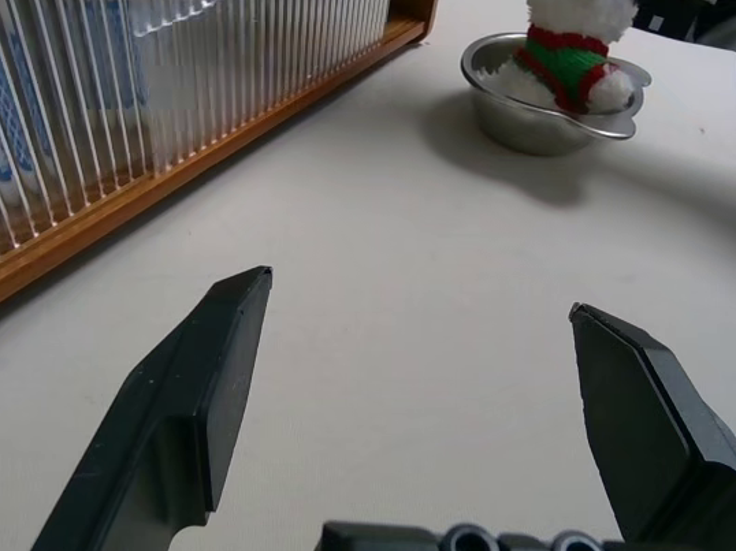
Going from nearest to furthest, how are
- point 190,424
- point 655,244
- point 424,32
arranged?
point 190,424 → point 655,244 → point 424,32

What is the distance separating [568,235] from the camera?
0.313m

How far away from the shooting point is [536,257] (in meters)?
0.297

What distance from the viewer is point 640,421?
8.0 centimetres

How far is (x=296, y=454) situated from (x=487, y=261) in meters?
0.146

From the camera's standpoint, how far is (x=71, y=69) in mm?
210

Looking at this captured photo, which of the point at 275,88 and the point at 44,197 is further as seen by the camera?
the point at 275,88

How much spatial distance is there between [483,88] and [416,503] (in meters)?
0.267

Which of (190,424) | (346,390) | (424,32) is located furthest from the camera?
(424,32)

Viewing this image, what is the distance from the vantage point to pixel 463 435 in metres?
0.213

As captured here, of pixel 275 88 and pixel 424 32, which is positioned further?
pixel 424 32

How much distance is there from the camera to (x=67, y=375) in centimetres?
21.4

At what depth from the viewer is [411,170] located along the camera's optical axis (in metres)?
0.347

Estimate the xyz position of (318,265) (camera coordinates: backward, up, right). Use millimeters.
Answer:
(-276, 5, -25)

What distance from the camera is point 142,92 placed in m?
0.243

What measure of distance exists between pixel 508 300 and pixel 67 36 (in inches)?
8.69

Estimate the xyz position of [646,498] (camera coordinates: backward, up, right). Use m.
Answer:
(-0.077, -0.033, 0.041)

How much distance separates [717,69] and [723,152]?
20.2cm

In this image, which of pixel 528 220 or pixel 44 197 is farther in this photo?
pixel 528 220

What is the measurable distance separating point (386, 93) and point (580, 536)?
1.298ft

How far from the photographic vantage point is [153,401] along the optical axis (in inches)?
2.73

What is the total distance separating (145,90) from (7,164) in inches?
2.59

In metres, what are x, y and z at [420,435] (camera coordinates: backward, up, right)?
(-0.212, -0.063, 0.021)
